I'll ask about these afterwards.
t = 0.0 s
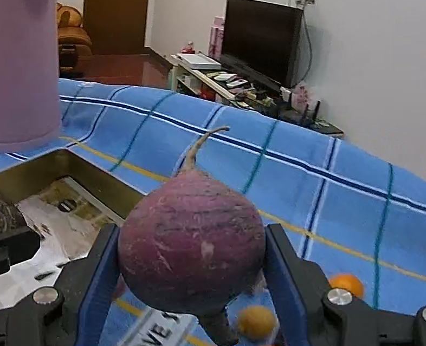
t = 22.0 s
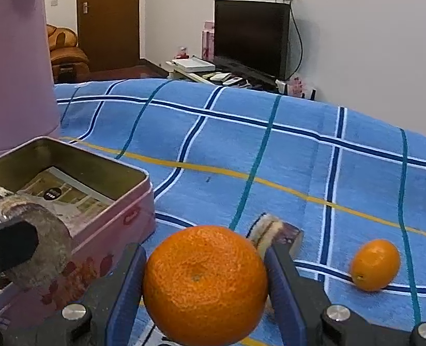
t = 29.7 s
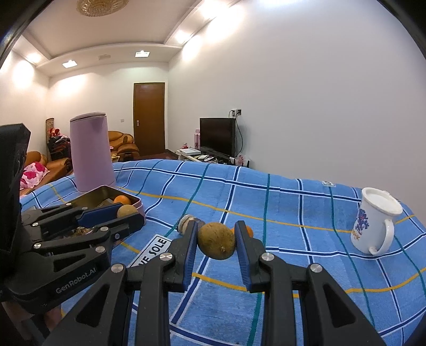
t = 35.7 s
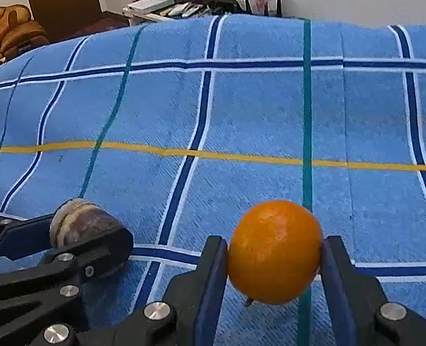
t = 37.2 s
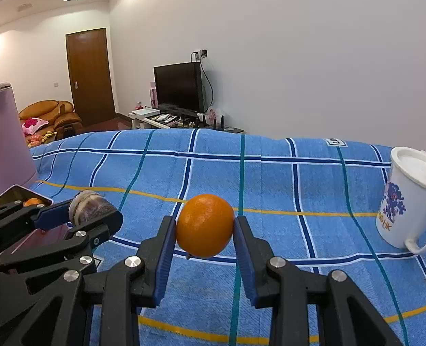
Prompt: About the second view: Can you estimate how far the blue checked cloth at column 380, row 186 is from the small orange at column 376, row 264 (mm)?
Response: 125mm

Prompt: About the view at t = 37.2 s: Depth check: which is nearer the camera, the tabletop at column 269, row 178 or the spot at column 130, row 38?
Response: the tabletop at column 269, row 178

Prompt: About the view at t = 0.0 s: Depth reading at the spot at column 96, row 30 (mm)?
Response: 3859mm

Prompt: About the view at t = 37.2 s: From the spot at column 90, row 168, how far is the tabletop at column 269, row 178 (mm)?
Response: 286mm

